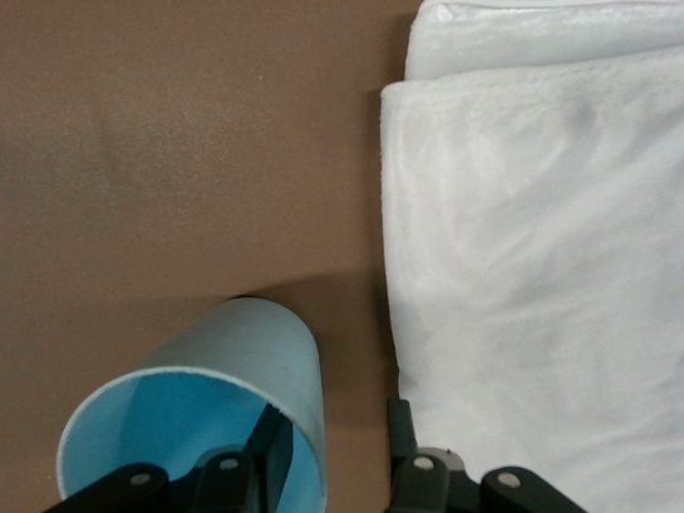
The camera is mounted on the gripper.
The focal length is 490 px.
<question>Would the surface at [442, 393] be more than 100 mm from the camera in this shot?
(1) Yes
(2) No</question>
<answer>1</answer>
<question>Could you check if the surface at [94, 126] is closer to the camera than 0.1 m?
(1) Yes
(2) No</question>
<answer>2</answer>
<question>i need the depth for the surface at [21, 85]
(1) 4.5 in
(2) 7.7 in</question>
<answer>2</answer>
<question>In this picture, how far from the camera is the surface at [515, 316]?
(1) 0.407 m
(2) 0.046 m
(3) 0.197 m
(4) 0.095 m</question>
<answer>3</answer>
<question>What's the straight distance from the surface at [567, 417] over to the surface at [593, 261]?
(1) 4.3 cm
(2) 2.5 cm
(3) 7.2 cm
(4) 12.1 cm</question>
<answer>3</answer>
